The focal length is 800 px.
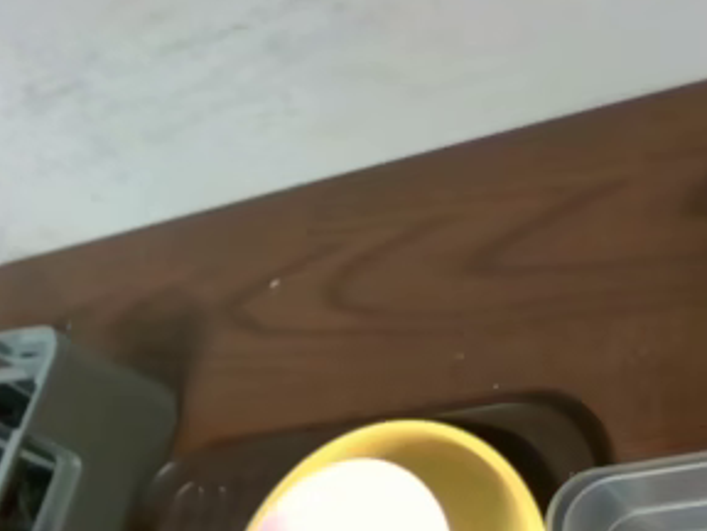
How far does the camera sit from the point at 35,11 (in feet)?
1.773

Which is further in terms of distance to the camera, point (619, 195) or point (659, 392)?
point (619, 195)

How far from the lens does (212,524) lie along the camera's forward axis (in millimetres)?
483

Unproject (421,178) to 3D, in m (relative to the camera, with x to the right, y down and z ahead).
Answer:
(0.048, -0.060, 0.553)

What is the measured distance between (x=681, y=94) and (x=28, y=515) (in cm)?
45.1

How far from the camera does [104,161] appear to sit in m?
0.650

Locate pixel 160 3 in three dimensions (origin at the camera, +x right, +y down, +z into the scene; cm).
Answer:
(-11.5, -15.9, 51.5)

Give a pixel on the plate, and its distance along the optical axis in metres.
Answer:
[509,517], 0.365 metres

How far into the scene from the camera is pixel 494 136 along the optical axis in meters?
0.537

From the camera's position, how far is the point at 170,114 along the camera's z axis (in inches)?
23.25

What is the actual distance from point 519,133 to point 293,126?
15.9 cm

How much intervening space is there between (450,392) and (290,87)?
0.236m

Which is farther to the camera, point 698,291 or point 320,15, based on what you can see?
point 320,15

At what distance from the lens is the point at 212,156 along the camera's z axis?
24.32 inches

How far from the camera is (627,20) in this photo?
44.8 centimetres

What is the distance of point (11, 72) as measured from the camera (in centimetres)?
59.1

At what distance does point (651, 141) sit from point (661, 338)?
0.440 feet

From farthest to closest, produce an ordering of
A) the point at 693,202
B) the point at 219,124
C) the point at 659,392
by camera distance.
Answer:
the point at 219,124
the point at 693,202
the point at 659,392
